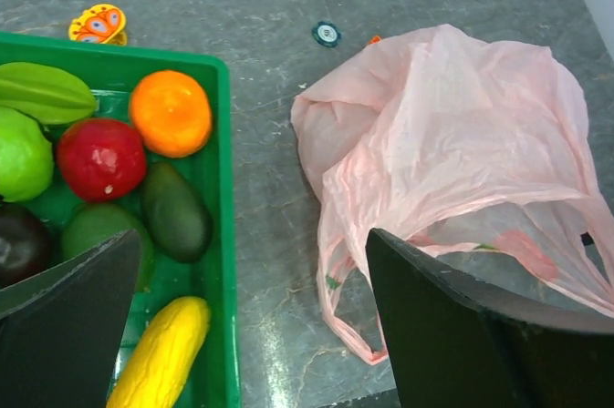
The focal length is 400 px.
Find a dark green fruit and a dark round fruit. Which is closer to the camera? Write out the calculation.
Dark green fruit: at (175, 211), depth ≈ 33.8 cm
Dark round fruit: at (5, 246), depth ≈ 29.4 cm
Compare the depths: 29.4 < 33.8
Closer: dark round fruit
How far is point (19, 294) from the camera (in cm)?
8.7
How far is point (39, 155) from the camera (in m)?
0.310
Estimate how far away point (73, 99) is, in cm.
35.7
